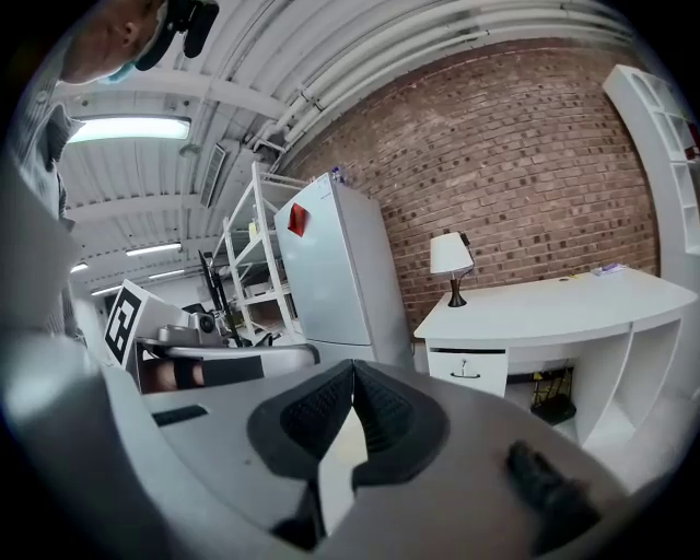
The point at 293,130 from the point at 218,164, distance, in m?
1.01

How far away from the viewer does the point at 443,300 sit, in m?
0.93

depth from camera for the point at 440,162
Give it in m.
0.91

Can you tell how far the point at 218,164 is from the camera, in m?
1.39

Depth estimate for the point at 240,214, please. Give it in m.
1.38

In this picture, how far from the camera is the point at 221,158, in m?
1.32

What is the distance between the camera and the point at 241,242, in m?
2.12

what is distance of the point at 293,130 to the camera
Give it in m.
1.26

